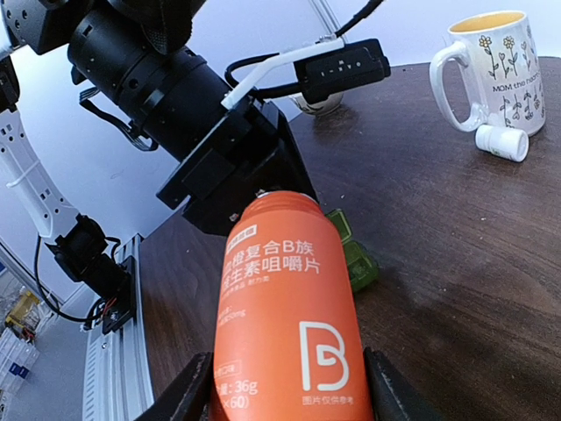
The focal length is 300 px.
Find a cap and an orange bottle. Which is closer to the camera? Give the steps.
Cap: pixel (505, 142), depth ~ 21.4 cm
Orange bottle: pixel (289, 363), depth ~ 6.9 cm
Compare the depths: 6.9 < 21.4
Closer: orange bottle
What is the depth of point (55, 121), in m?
0.486
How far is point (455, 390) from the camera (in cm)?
12.5
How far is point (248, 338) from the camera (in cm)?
7.7
